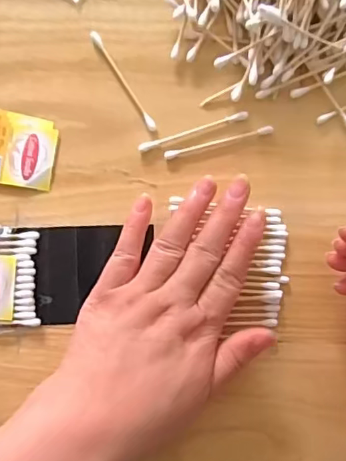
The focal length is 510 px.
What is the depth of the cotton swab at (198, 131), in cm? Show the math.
Endpoints: (138, 150), (248, 115)
Physical size ≈ 7.4 cm
Size in the image = √((248 − 138)² + (150 − 115)²) = 115 px
Depth = focal length × physical size / size in the image = 510 × 7.4 / 115 = 32.8 cm
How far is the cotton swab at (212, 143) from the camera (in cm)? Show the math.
Endpoints: (164, 157), (273, 128)
Physical size ≈ 7.3 cm
Size in the image = √((273 − 164)² + (157 − 128)²) = 113 px
Depth = focal length × physical size / size in the image = 510 × 7.3 / 113 = 32.9 cm
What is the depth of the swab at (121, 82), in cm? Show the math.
Endpoints: (90, 31), (156, 135)
Physical size ≈ 7.8 cm
Size in the image = √((156 − 90)² + (135 − 31)²) = 123 px
Depth = focal length × physical size / size in the image = 510 × 7.8 / 123 = 32.3 cm
